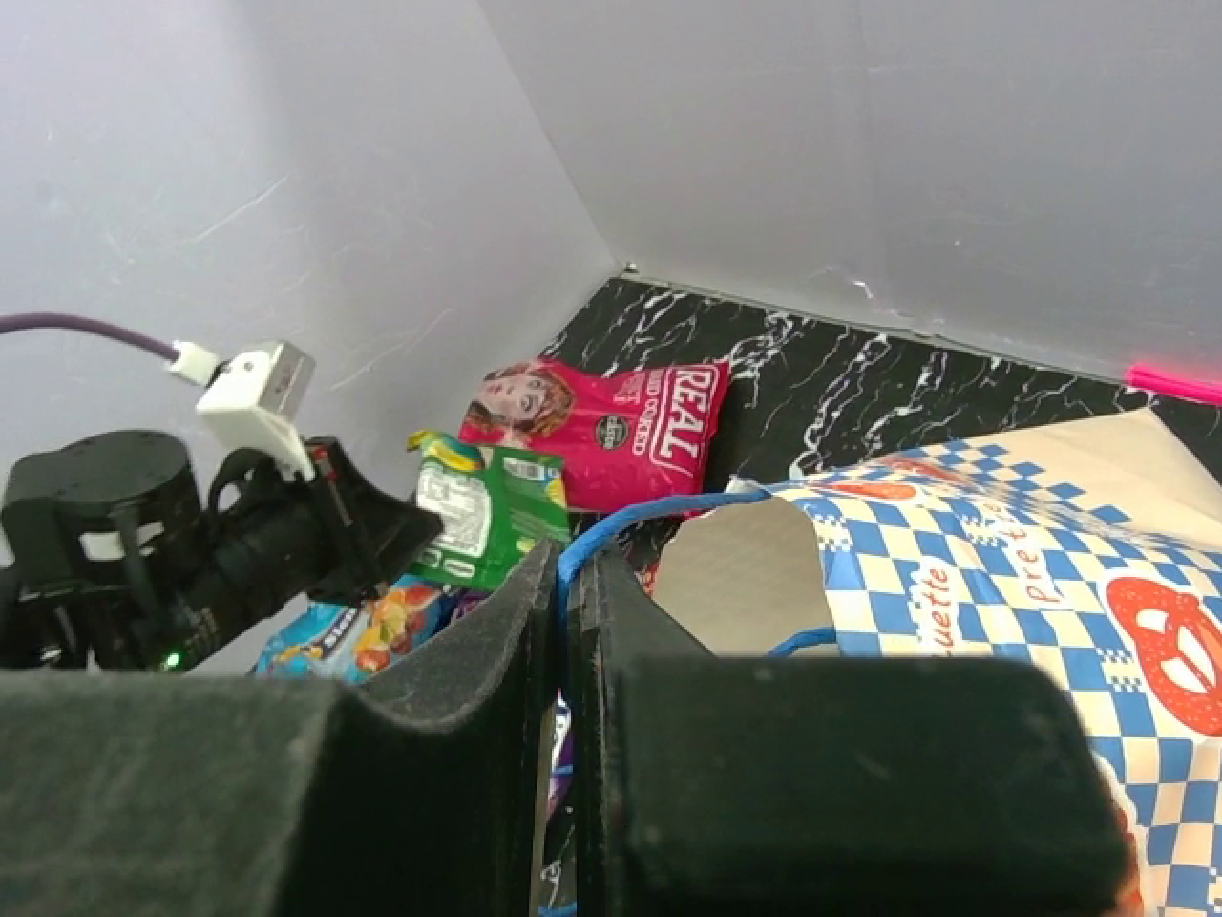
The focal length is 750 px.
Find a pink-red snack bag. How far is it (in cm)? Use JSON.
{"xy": [631, 434], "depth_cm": 65.2}
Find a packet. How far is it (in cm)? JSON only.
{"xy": [337, 640], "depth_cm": 68.9}
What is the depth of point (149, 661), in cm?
33.7
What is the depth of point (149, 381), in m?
0.663
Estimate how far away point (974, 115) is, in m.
0.514
